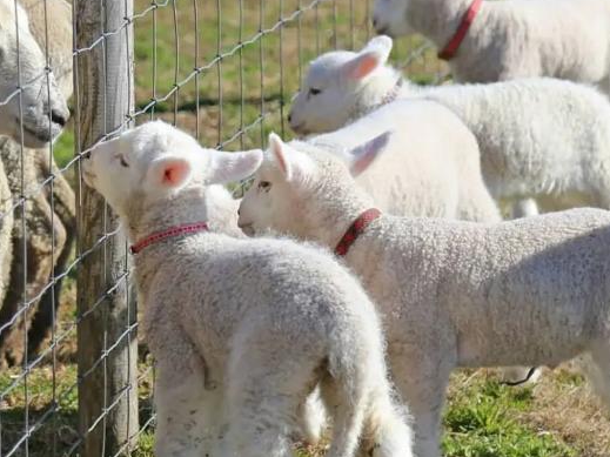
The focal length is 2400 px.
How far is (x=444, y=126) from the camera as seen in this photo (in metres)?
9.64

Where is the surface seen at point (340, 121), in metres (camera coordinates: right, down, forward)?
(0.15, -0.46, 10.37)

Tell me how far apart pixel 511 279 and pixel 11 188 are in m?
2.99

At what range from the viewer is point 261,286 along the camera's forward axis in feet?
21.0

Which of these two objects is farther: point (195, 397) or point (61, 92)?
point (61, 92)

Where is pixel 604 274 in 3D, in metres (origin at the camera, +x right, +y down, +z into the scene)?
(0.91, 0.14, 7.30)

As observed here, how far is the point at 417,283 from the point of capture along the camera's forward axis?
24.3 ft

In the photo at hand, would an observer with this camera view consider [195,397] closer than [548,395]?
Yes

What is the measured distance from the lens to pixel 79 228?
792 centimetres

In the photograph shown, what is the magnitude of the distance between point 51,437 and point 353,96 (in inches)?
96.8

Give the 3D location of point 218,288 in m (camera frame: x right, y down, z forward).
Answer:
(-0.24, 0.16, 6.60)

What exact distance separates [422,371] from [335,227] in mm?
636

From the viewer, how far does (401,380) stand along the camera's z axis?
7.38 m

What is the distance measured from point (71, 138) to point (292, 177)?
259 inches

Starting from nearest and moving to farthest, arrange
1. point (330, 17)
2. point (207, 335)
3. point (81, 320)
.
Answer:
point (207, 335), point (81, 320), point (330, 17)

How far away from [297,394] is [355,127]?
121 inches

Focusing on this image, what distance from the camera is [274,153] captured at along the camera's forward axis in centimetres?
751

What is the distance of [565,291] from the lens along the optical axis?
24.0ft

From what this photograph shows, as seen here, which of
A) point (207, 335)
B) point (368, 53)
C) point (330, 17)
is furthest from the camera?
point (330, 17)

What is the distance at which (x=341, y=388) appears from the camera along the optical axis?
20.8ft

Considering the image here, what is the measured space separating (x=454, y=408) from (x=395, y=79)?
1973 mm

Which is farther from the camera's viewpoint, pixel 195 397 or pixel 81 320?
pixel 81 320

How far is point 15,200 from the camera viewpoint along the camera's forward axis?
9068mm
